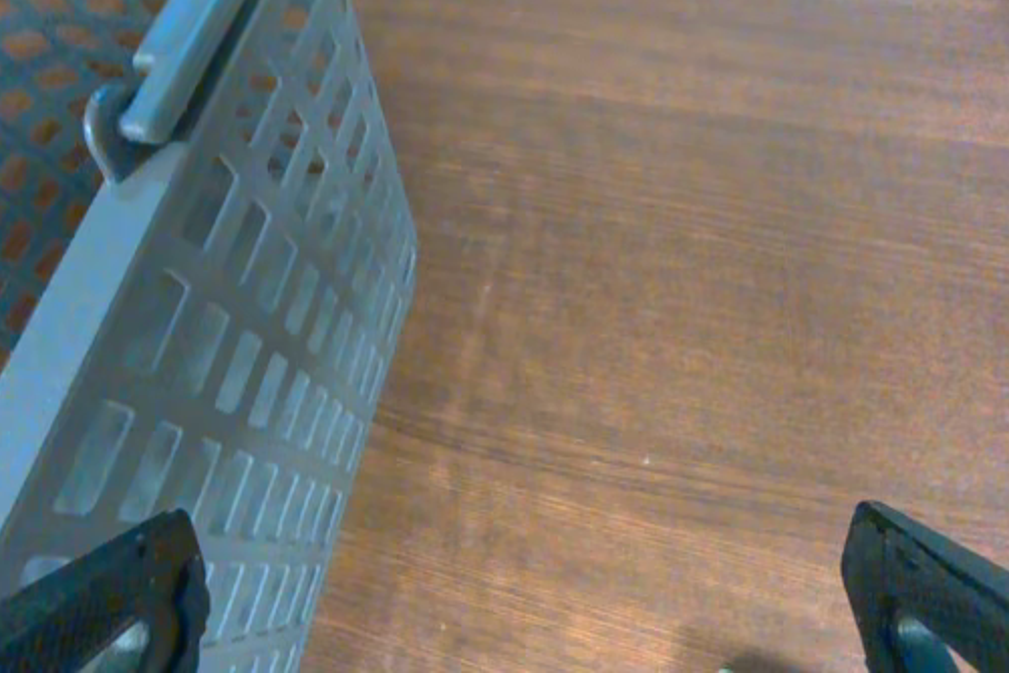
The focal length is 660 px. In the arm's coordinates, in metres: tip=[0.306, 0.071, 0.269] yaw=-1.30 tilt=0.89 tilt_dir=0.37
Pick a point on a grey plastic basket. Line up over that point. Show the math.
Grey plastic basket: pixel (184, 397)
Where the gripper would land: (590, 594)
Offset right in the picture ≈ -0.108 m
Offset up in the picture ≈ 0.047 m
Picture right, in the arm's axes = (cos(yaw), sin(yaw)) = (cos(-1.30), sin(-1.30)) = (0.267, -0.964)
Picture up, in the arm's axes = (-sin(yaw), cos(yaw)) = (0.964, 0.267)
Move = offset right * picture right + offset up * picture up = -0.108 * (0.267, -0.964) + 0.047 * (0.964, 0.267) = (0.016, 0.117) m
Target = tip + move = (0.306, 0.071) + (0.016, 0.117) = (0.322, 0.188) m
Distance to move = sqrt(0.016^2 + 0.117^2) = 0.118 m
Lined up before the move (within 0.02 m)? 0.118 >= 0.02, so no
